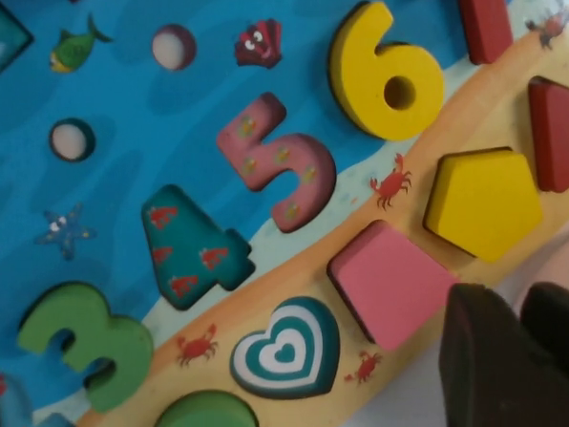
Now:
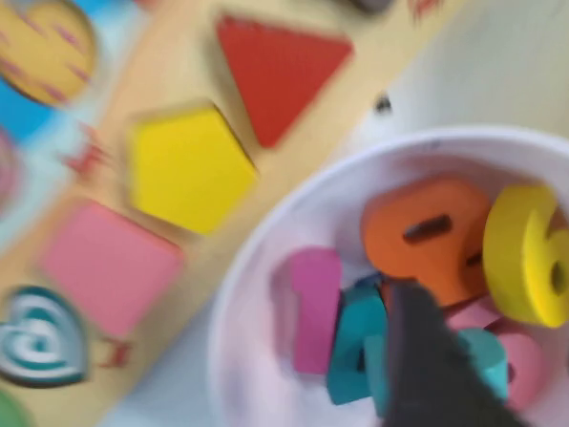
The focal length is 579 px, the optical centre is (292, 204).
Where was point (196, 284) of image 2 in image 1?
hidden
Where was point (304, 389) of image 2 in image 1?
hidden
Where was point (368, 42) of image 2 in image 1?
out of view
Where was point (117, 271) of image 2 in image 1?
[398, 289]
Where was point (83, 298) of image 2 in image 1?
[358, 312]
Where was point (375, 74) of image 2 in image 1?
out of view
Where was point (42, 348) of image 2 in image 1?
[287, 359]
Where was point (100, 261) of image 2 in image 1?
[385, 278]
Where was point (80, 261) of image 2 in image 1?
[366, 276]
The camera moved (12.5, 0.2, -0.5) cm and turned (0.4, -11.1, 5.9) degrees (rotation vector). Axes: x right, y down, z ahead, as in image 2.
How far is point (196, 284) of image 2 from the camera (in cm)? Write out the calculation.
Match in image 1: hidden, so can't triangulate
Depth by eye ≈ 18.8 cm
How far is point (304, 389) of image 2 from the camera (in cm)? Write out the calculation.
Match in image 1: hidden, so can't triangulate
Depth by eye ≈ 19.6 cm
